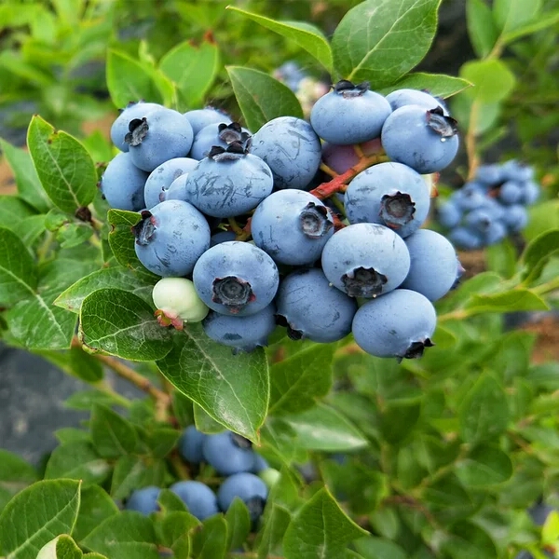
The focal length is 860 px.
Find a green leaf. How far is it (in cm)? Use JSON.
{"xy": [220, 380], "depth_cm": 18.2}
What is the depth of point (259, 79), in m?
0.20
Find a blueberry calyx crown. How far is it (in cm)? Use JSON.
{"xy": [232, 293], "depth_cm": 16.3}
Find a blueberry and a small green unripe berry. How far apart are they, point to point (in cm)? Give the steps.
Blueberry: pixel (365, 260), depth ≈ 16.3 cm
Small green unripe berry: pixel (178, 302), depth ≈ 17.1 cm
Offset in the image plane ≈ 3.7 cm
Depth offset = 17.1 - 16.3 = 0.8 cm
Distance = √(offset in the image plane² + depth offset²) = √(3.7² + 0.8²) = 3.8 cm
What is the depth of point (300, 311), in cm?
17.3
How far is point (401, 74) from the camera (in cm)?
20.3
